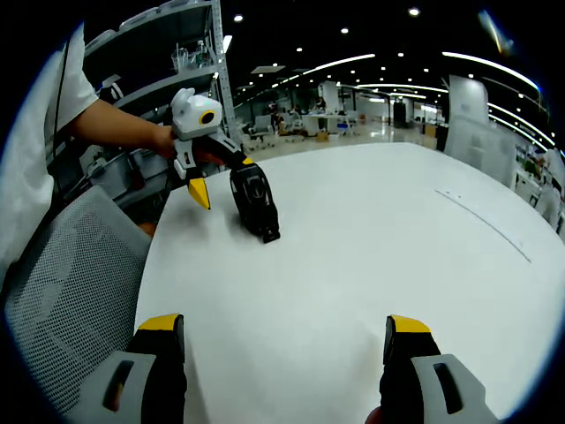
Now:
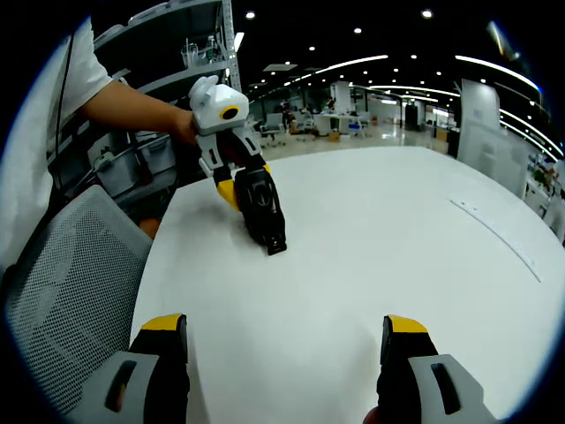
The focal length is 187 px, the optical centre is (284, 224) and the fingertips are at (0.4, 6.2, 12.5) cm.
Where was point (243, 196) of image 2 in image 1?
[238, 190]
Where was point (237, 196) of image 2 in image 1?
[233, 190]
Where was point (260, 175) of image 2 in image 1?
[254, 170]
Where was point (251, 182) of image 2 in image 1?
[245, 177]
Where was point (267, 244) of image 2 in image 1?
[263, 233]
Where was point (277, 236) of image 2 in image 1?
[271, 225]
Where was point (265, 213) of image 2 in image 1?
[259, 205]
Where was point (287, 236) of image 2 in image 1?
[280, 225]
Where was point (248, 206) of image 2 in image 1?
[243, 199]
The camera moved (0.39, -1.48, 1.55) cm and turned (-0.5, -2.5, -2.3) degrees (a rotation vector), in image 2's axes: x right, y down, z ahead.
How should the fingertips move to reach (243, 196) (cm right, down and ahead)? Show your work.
In image 1: (238, 190)
Lens distortion: small
Without the rotation = (238, 190) rotated by (0.5, 2.5, 2.3) degrees = (248, 187)
Parallax in y = 187 - 196 = -9 px, too small to triangulate
Depth by eye ≈ 23.3 cm
Right of the camera ≈ -5.3 cm
Down from the camera ≈ -3.5 cm
From the fingertips = (right, down, depth) - fingertips = (-5.3, -3.5, 23.3) - (0.4, 6.2, 12.5) = (-5.7, -9.7, 10.8) cm
If I closed now, would that point be between the fingertips? no
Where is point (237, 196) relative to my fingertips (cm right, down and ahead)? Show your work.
In image 1: (233, 190)
Lens distortion: small
Without the rotation = (233, 190) rotated by (0.5, 2.5, 2.3) degrees = (243, 187)
Parallax in y = 187 - 196 = -9 px, too small to triangulate
Depth by eye ≈ 25.4 cm
Right of the camera ≈ -6.7 cm
Down from the camera ≈ -3.9 cm
From the fingertips = (right, down, depth) - fingertips = (-6.7, -3.9, 25.4) - (0.4, 6.2, 12.5) = (-7.1, -10.1, 12.9) cm
If I closed now, would that point be between the fingertips? no
